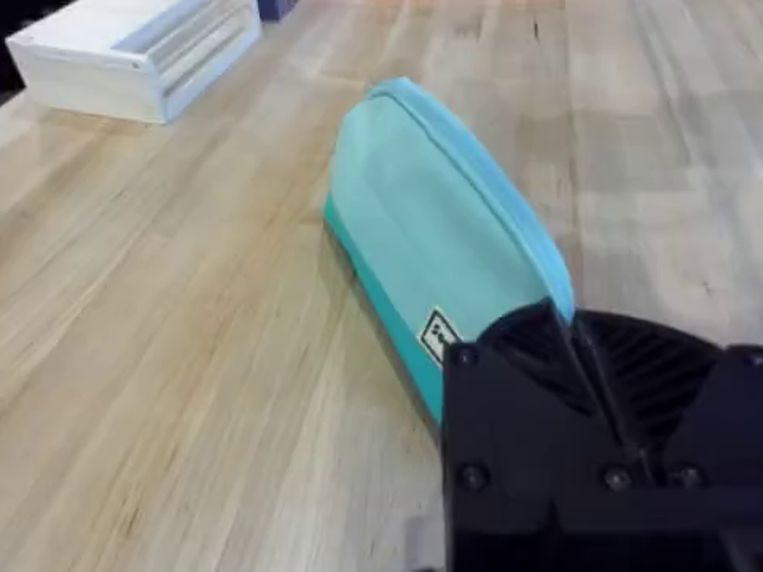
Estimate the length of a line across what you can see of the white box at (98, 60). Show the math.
True size ≈ 18.5 cm
Endpoints: (15, 60), (236, 60)
Apparent size = 236 - 15 = 221 px
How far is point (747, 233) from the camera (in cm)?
41.0
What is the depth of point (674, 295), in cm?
35.5
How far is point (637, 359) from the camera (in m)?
0.146
